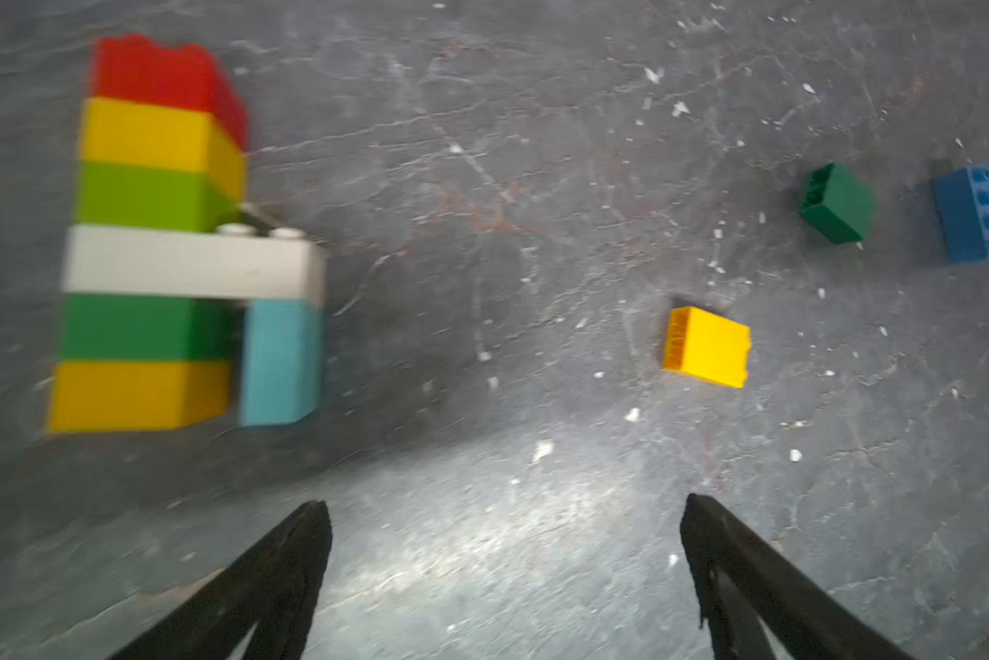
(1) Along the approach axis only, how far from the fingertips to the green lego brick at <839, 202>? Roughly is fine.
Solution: 17 cm
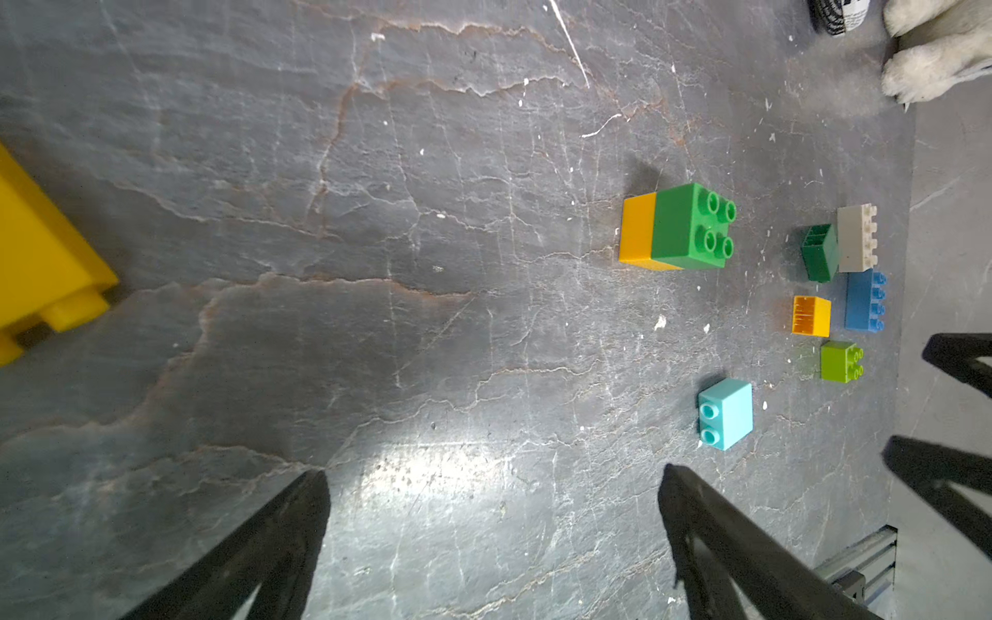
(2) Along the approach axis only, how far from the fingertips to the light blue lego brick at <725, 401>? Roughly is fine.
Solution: 10 cm
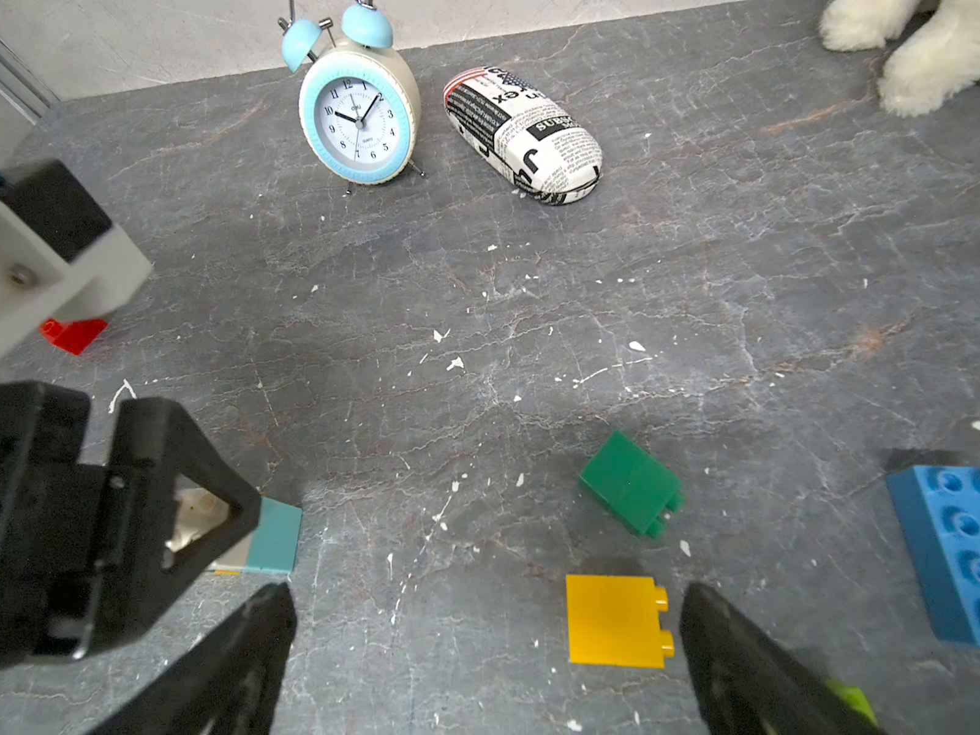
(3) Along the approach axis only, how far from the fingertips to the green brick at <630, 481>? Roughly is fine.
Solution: 9 cm
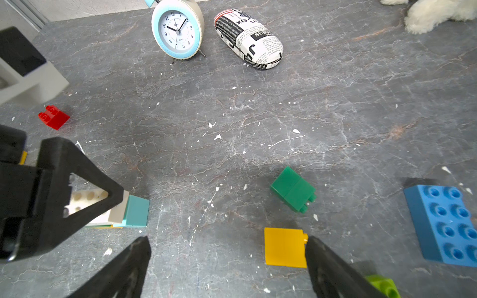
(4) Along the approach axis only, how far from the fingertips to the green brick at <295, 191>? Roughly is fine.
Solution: 9 cm
